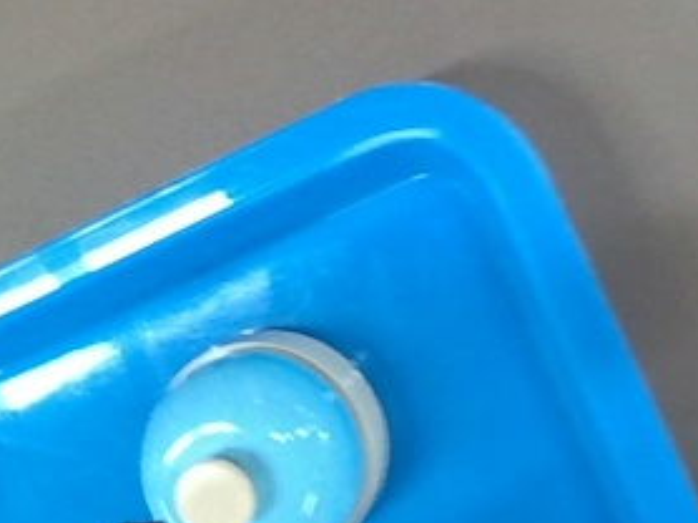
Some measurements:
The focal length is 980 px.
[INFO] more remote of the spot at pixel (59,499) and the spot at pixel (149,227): The spot at pixel (59,499).
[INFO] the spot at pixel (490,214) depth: 26.3 cm.
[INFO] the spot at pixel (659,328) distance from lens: 25.8 cm.
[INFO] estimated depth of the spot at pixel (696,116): 24.6 cm.
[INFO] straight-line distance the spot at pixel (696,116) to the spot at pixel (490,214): 6.2 cm.
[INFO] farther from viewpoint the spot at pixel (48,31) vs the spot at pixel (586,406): The spot at pixel (48,31).
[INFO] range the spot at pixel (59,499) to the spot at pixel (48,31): 13.9 cm.
